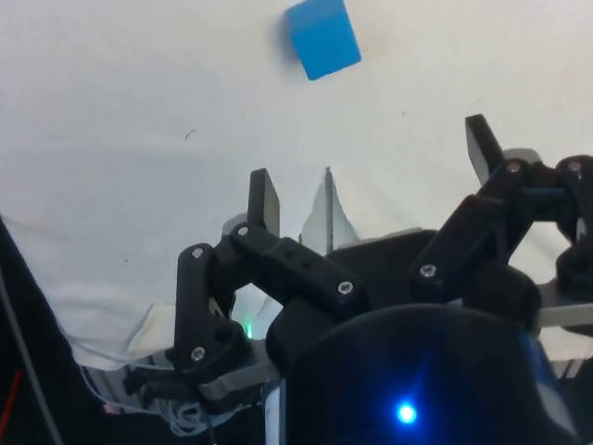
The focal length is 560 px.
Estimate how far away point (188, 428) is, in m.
0.957
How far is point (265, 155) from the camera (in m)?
0.618
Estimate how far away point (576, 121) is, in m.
0.613
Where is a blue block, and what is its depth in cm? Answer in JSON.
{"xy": [321, 34], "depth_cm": 47.4}
